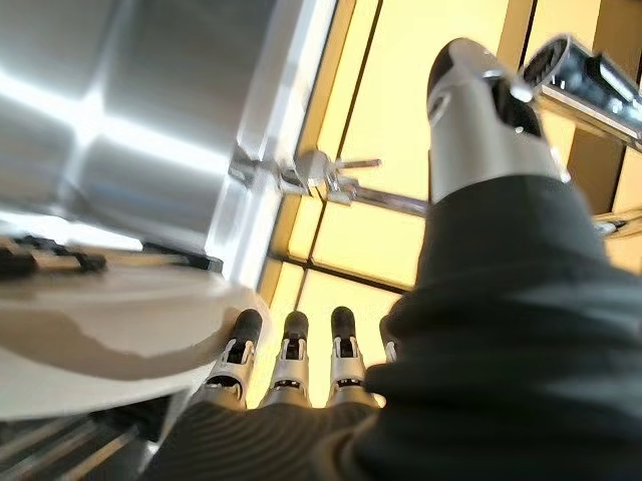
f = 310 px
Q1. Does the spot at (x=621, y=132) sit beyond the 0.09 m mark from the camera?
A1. yes

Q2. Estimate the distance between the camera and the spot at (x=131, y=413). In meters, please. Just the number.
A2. 0.321

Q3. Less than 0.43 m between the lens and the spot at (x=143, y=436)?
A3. yes

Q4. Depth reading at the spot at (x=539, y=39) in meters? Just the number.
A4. 0.459

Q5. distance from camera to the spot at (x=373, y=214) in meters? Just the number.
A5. 0.470

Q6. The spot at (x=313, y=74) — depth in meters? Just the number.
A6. 0.332

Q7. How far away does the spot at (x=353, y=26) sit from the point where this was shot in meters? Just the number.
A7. 0.509

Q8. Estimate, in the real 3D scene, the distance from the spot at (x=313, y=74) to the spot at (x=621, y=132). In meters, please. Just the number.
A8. 0.263

